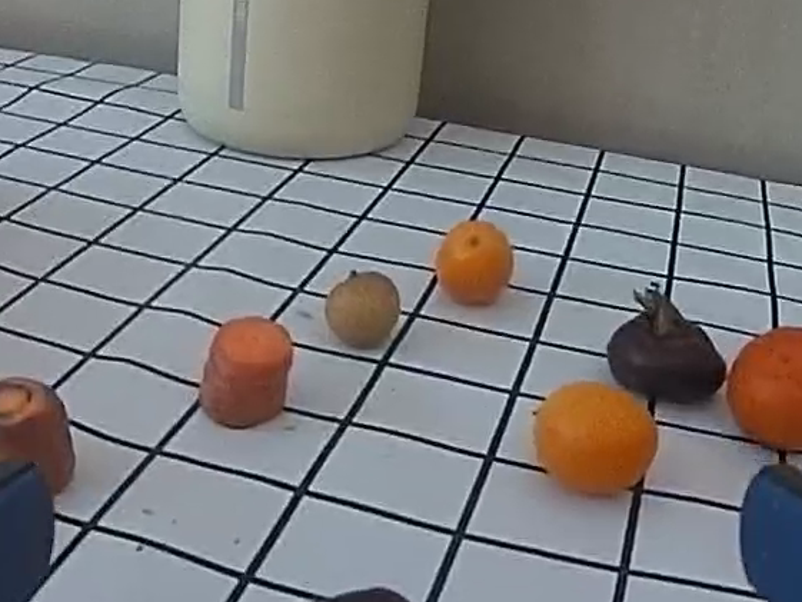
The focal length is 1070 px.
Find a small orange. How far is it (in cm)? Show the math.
Pixel: (589, 433)
Opposite edges: (533, 437), (656, 437)
Span in pixels = 656 - 533 = 123 px
Real span ≈ 3.7 cm
Distance = focal length × real span / span in pixels = 1070 × 3.7 / 123 = 32.2 cm
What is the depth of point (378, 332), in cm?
38.1
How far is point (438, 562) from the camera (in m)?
0.28
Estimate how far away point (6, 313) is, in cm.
38.2
